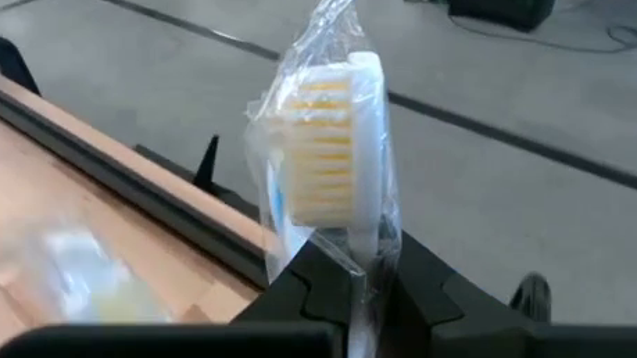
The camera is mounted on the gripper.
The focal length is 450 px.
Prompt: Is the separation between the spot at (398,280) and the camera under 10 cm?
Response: Yes.

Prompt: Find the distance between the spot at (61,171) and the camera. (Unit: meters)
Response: Approx. 0.382 m.

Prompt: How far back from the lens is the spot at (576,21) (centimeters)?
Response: Approx. 243.9 cm.

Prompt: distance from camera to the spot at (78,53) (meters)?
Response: Approx. 2.175 m.

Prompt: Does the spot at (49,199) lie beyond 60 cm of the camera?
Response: No.

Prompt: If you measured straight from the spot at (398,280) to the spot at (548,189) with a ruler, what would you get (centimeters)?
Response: Approx. 163.5 cm.

